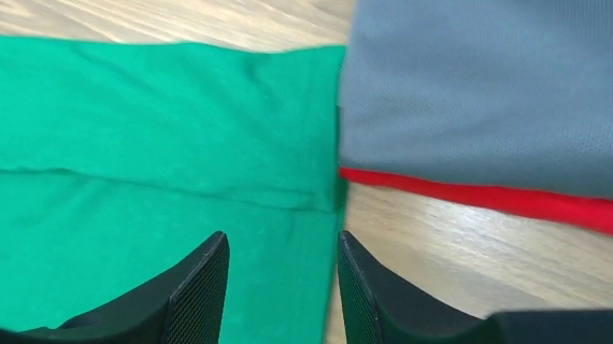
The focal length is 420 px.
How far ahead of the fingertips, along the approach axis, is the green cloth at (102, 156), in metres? 0.106
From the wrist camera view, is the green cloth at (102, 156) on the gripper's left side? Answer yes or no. yes
